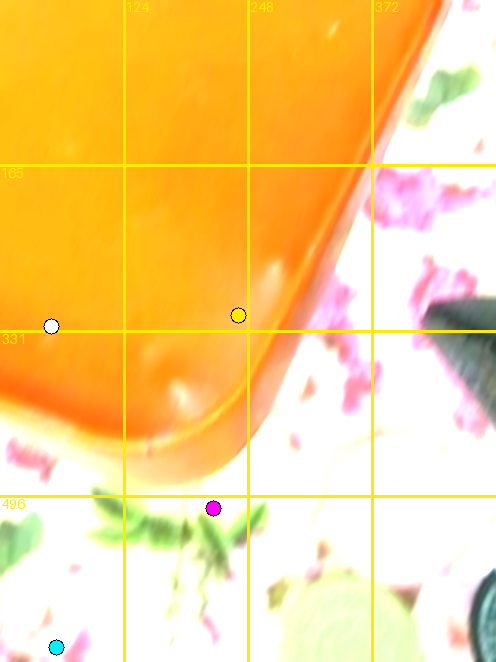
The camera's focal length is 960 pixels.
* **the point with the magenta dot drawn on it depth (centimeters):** 35.1
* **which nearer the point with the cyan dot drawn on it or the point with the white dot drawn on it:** point with the white dot drawn on it
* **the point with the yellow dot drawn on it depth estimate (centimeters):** 17.4
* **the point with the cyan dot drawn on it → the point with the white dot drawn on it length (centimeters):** 21.2
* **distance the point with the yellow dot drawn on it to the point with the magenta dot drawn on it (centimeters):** 18.7
